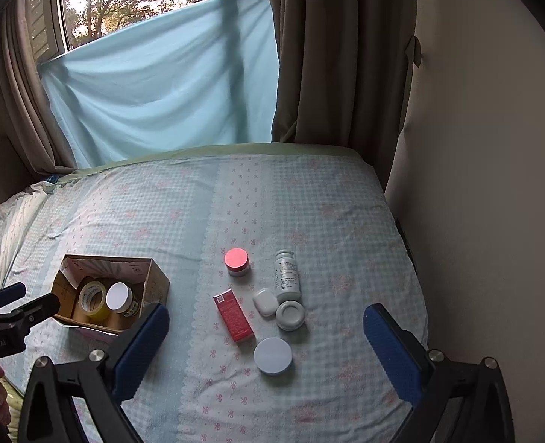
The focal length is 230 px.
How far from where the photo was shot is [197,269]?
0.52 metres

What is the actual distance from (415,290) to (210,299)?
477 mm

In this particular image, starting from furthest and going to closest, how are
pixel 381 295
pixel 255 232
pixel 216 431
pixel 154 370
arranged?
pixel 255 232 → pixel 381 295 → pixel 154 370 → pixel 216 431

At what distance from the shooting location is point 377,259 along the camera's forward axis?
51.2cm

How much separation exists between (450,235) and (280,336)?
0.53 metres

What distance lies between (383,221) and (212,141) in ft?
2.84

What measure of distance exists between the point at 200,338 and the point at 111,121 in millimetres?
1160

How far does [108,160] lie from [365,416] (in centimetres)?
158.9

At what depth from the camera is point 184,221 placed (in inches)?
24.09

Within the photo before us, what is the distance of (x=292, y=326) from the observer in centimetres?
39.1

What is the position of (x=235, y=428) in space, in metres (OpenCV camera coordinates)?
(-0.063, 0.366, 0.281)

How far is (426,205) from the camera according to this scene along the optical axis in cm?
62.3

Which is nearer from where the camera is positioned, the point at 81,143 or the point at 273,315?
the point at 273,315

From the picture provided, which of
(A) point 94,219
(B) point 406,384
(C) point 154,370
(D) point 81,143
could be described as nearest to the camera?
(B) point 406,384

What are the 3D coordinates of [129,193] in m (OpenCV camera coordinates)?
(-0.507, -0.109, 0.705)

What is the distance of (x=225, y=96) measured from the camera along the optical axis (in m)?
0.90

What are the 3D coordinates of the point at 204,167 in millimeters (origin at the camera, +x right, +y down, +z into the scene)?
(-234, -189, 758)

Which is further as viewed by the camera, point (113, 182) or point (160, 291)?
point (113, 182)

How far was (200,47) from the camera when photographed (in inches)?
28.19

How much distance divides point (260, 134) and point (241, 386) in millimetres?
1016

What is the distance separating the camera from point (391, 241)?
1.811 feet

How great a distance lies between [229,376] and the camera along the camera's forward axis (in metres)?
0.36

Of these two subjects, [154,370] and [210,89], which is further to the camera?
[210,89]
